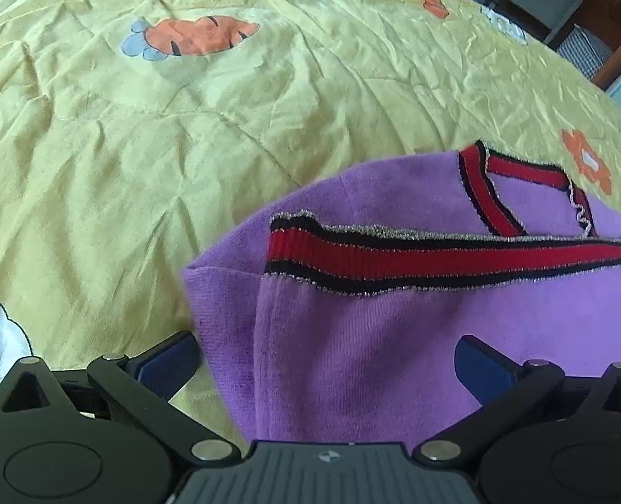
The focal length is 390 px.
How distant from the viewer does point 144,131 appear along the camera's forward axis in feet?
0.589

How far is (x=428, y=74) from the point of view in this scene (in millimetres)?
306

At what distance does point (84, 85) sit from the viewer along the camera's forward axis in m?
0.179

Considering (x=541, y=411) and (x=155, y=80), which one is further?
(x=155, y=80)

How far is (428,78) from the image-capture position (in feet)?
0.995

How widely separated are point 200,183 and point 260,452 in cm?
14.1

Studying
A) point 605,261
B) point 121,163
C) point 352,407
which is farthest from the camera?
point 605,261

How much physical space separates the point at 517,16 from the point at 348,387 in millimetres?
4373

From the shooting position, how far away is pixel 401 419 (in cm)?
14.6

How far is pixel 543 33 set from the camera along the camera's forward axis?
3.006m

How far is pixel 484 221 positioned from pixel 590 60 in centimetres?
174.7

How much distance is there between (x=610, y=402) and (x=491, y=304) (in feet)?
0.400

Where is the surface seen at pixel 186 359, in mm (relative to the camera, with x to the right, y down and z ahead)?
(-43, 37, 126)

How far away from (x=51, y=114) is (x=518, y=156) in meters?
0.340

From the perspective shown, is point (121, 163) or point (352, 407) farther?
point (121, 163)

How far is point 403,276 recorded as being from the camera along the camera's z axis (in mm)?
174

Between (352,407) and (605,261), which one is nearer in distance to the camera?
(352,407)

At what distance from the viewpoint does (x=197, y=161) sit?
18.3 centimetres

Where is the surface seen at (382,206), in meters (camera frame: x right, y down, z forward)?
(0.037, -0.023, 0.197)

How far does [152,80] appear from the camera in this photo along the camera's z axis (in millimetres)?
196

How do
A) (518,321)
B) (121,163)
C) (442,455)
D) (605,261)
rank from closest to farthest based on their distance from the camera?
(442,455) → (121,163) → (518,321) → (605,261)

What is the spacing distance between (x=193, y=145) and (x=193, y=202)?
3.4cm

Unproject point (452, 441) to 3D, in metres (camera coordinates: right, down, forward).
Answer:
(0.027, 0.036, 0.064)
